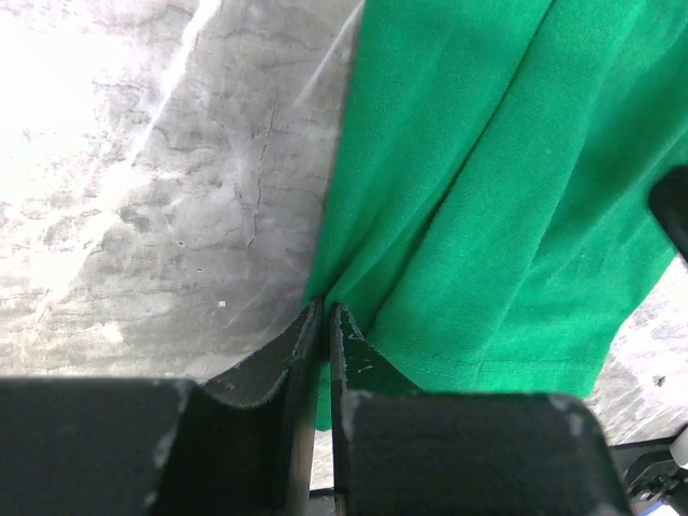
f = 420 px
finger-to-green cloth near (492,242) gap ... 0.063 m
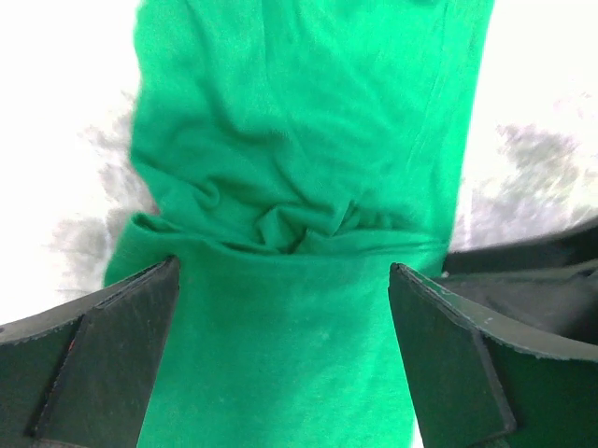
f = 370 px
finger-to-green cloth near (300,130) gap ... 0.079 m
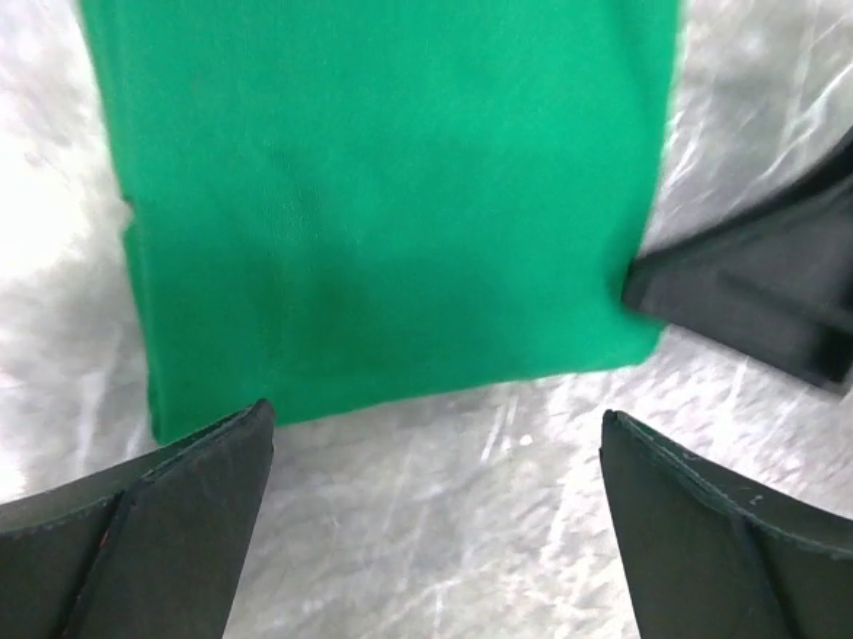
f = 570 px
finger-to-green cloth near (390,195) gap ... 0.082 m
